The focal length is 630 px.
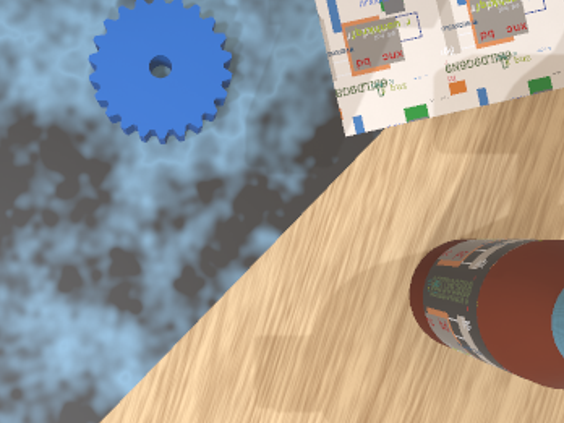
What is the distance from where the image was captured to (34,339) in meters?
0.242

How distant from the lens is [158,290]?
251mm

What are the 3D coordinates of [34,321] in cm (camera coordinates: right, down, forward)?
(-10.0, 4.5, 24.3)

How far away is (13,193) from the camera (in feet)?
0.799

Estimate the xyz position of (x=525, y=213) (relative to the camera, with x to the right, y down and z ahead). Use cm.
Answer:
(9.9, 0.1, 27.8)

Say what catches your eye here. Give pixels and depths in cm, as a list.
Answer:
- bottle (555,311): 18.4 cm
- gear (151,49): 24.0 cm

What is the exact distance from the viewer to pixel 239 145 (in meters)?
0.259

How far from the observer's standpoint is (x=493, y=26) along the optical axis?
27.7cm

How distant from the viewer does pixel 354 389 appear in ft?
0.866

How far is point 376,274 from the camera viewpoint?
267 mm

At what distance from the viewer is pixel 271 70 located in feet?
0.860
